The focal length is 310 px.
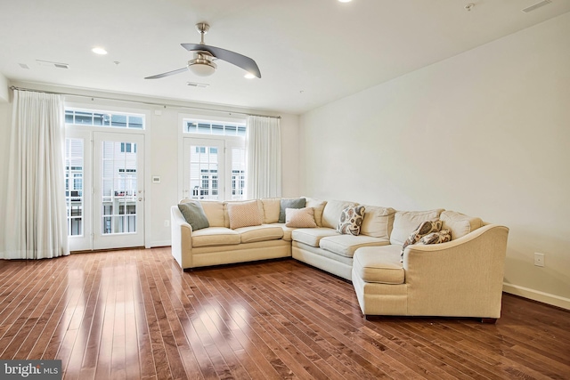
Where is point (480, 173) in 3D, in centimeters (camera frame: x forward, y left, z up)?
(368, -229, 20)

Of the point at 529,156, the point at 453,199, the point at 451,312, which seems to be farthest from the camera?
the point at 453,199

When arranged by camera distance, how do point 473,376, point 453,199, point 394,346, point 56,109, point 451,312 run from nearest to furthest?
1. point 473,376
2. point 394,346
3. point 451,312
4. point 453,199
5. point 56,109

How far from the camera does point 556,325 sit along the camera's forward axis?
8.74ft

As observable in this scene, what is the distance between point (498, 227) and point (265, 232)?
299cm

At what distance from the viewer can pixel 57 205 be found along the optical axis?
503 cm

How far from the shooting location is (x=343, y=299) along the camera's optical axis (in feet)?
10.6

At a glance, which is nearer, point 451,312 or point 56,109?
point 451,312

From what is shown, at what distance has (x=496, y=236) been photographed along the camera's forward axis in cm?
267

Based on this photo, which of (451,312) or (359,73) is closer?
(451,312)

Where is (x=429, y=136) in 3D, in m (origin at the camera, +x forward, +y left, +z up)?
(4.29, -1.98, 0.73)

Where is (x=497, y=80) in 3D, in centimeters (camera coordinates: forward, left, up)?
(352, -238, 123)

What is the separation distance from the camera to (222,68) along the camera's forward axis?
4.36m

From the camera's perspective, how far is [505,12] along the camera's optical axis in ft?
9.64

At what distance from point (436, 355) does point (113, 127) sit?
5.82 m

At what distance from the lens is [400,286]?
2744 millimetres

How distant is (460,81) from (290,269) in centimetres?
328

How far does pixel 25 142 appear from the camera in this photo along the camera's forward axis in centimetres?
488

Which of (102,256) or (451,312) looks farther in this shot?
(102,256)

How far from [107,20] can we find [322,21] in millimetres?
2102

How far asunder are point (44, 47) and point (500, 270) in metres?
5.31

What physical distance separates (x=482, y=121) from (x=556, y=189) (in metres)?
1.05

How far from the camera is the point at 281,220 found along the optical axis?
18.3 feet
